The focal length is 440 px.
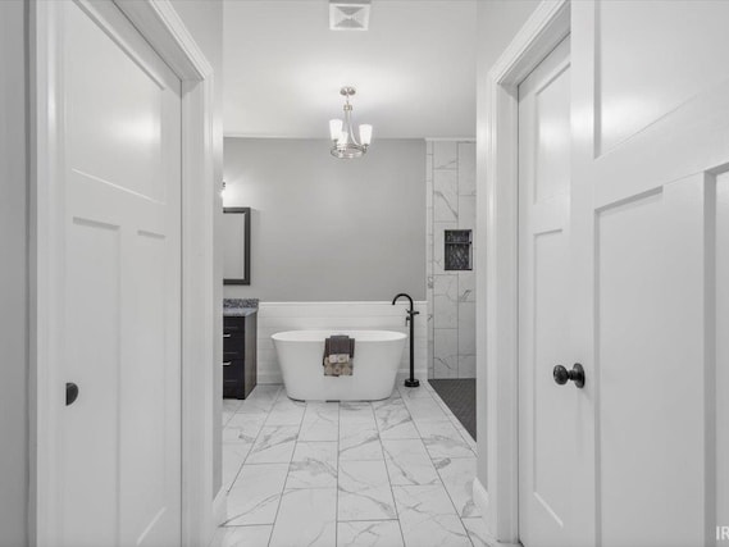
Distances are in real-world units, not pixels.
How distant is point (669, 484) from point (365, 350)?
10.5ft

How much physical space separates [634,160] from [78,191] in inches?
46.6

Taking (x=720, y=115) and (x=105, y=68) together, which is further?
(x=105, y=68)

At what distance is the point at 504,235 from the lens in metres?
1.79

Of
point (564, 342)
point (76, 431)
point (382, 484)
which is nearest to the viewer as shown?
point (76, 431)

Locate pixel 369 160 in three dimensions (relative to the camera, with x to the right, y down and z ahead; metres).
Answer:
(0.05, -1.21, 4.77)

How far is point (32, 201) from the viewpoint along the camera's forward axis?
30.8 inches

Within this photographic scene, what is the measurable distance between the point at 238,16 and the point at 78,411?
230cm

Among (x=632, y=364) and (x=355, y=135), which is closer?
(x=632, y=364)

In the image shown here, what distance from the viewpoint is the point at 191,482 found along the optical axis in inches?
66.5

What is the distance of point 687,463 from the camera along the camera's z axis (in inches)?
28.6

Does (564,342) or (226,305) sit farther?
(226,305)

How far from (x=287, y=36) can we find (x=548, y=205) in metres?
2.01

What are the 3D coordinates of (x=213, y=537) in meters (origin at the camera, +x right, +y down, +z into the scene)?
(-0.62, 1.08, 1.81)

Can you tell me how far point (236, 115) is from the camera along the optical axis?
4.05 meters

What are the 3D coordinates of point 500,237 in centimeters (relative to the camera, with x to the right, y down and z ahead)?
(54, -14, 179)

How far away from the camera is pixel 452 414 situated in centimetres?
358

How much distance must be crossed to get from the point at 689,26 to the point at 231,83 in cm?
323

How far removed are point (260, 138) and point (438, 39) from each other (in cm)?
248

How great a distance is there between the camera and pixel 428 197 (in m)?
4.81

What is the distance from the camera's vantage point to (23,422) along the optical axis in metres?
0.78

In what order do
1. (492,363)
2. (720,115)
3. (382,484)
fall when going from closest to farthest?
(720,115) → (492,363) → (382,484)

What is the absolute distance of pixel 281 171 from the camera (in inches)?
185
